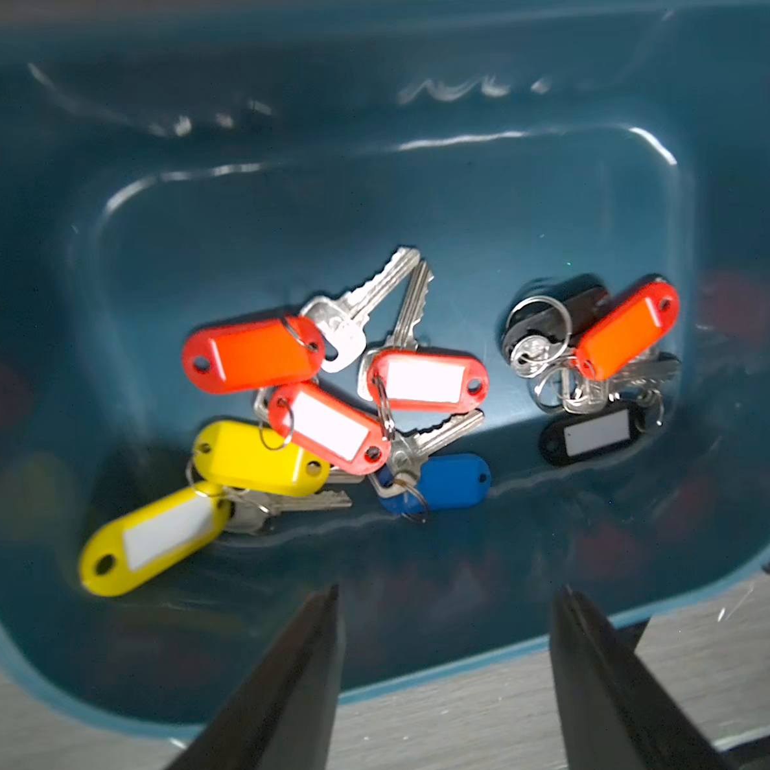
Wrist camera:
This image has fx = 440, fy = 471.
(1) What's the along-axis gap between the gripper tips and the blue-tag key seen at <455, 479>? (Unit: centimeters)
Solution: Around 7.8 centimeters
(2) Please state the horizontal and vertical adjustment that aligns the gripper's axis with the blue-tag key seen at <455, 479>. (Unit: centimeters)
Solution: Right by 0.9 centimeters, down by 2.6 centimeters
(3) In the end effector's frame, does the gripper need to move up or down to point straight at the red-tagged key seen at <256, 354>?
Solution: Up
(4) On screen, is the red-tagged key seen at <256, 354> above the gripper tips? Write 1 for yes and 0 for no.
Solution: 1
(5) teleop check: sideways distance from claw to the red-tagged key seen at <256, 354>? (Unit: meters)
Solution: Left by 0.060 meters
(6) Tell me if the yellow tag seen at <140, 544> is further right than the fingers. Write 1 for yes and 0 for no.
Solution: 0
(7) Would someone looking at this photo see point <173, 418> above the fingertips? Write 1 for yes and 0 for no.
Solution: 1
